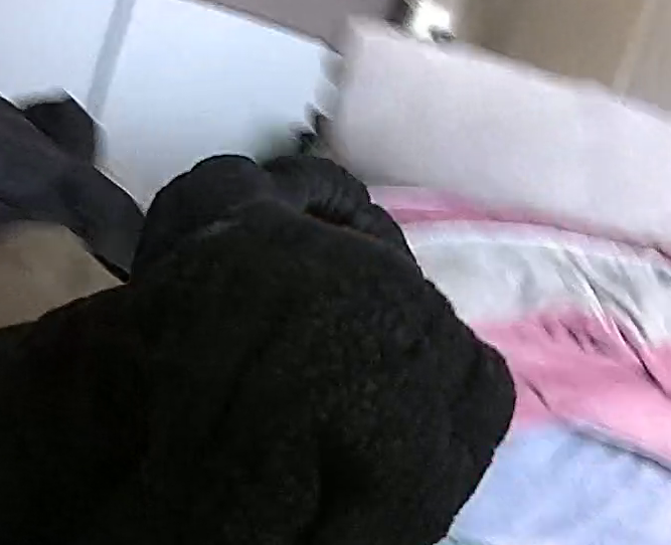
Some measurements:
What's the distance from my viewpoint to the spot at (158, 295) (millimeters)? 108
How far from the spot at (328, 303) is the spot at (328, 276) (millimeters)? 5
How far is it from the spot at (612, 260) over to the spot at (331, 467) (millimeters)? 421
Looking at this photo, what's the depth of the spot at (328, 276) (millimeters)? 101
Camera distance of the spot at (612, 260) (millimeters)? 449
Looking at this photo, what's the depth of the spot at (328, 303) (millimeters)? 97
